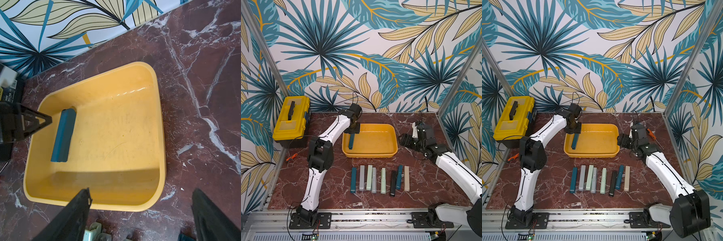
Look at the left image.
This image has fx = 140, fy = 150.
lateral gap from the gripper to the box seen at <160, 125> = Right 3.3 centimetres.
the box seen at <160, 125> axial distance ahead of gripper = 12.9 centimetres.
